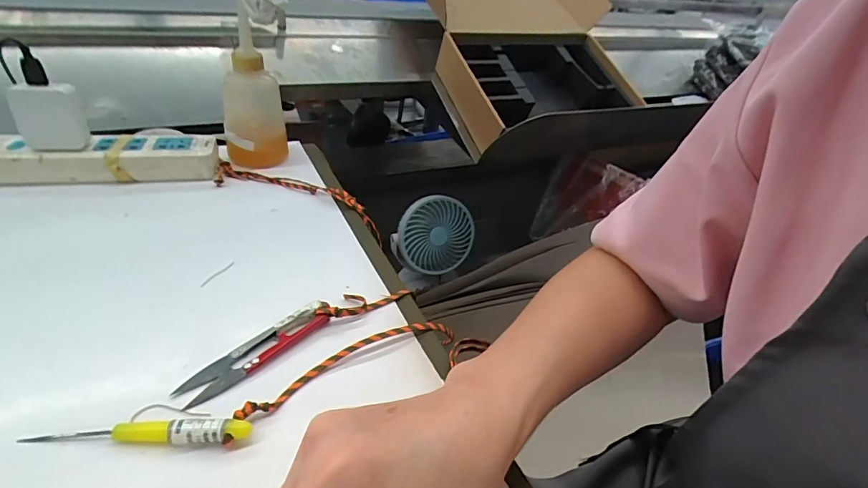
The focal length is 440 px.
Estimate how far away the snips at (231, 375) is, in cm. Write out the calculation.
Edge pixels: (174, 397), (326, 302)
Real size ≈ 11.2 cm
Size in pixels = √((326 - 174)² + (397 - 302)²) = 179 px
Distance from the camera = focal length × real size / size in pixels = 440 × 11.2 / 179 = 27.5 cm
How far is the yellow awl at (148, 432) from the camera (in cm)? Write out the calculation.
Edge pixels: (21, 438), (247, 438)
Real size ≈ 11.4 cm
Size in pixels = 247 - 21 = 226 px
Distance from the camera = focal length × real size / size in pixels = 440 × 11.4 / 226 = 22.2 cm
